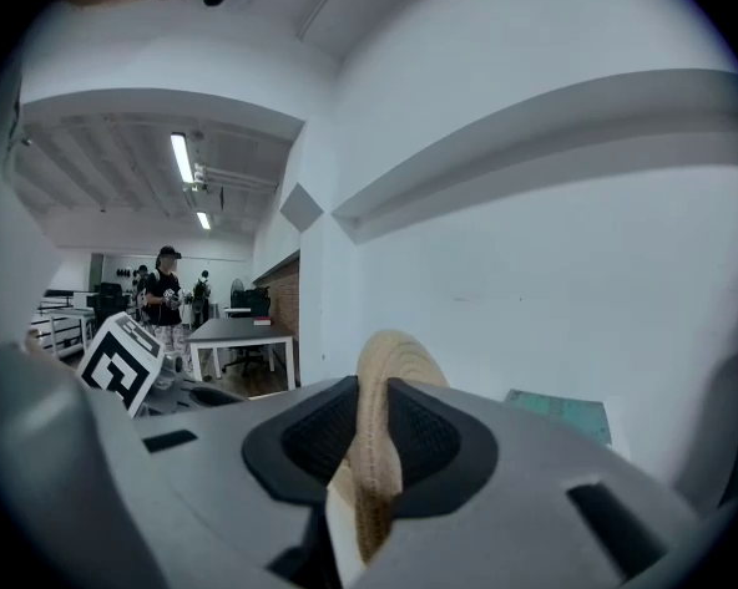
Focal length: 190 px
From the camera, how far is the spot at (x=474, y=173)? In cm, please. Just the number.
47.6
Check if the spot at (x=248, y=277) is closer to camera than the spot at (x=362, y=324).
Nope
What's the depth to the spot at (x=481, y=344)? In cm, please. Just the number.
49.6
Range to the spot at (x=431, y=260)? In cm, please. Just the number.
62.4
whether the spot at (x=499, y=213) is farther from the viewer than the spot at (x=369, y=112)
Nope
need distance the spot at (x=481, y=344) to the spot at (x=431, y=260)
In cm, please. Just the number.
31.6
